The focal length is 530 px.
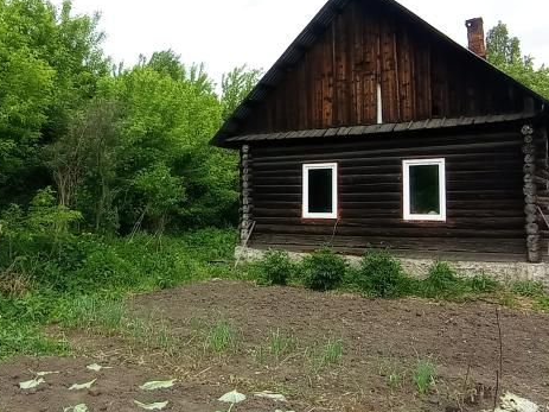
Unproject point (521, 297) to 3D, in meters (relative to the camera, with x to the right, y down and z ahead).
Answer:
(4.46, 1.67, 10.78)

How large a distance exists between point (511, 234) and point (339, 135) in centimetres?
411

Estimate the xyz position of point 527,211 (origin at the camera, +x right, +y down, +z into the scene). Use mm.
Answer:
(4844, 82, 11374)

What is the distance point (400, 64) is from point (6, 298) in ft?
31.5

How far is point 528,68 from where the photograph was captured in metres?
29.9

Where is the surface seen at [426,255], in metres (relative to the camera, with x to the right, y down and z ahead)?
(3.14, 1.04, 12.08)

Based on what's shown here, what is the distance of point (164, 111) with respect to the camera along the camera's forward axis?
1717cm

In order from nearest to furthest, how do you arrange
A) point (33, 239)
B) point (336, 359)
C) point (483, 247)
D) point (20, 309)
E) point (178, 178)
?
point (336, 359), point (20, 309), point (33, 239), point (483, 247), point (178, 178)

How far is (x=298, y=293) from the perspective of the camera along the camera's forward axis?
1108cm

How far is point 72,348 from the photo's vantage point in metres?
6.69

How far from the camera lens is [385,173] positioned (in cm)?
1264

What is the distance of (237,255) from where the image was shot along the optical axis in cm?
1385

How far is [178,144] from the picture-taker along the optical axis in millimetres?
17325

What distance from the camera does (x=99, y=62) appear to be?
1796cm

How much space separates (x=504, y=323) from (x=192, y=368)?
17.3 feet

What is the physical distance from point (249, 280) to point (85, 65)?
9901 mm

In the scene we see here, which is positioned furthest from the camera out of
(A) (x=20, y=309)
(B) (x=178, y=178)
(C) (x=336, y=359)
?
(B) (x=178, y=178)

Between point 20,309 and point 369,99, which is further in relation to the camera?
point 369,99

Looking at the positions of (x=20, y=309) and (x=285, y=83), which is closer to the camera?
(x=20, y=309)

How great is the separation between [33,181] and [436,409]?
1070 centimetres

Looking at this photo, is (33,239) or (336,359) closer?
(336,359)

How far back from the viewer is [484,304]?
1034 centimetres

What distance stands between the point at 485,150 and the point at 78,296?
28.8 feet
